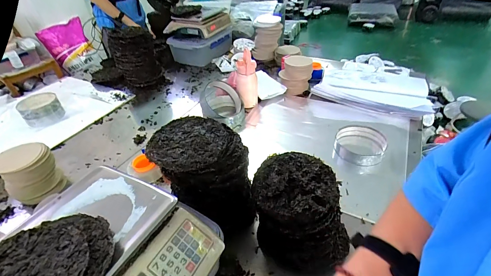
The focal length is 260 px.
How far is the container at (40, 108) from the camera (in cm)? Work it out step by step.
Edges: (22, 117), (58, 99)
Real size ≈ 21.1 cm
Apparent size = √((58 - 22)² + (117 - 99)²) = 40 px
Depth = focal length × real size / apparent size = 260 × 21.1 / 40 = 137.2 cm
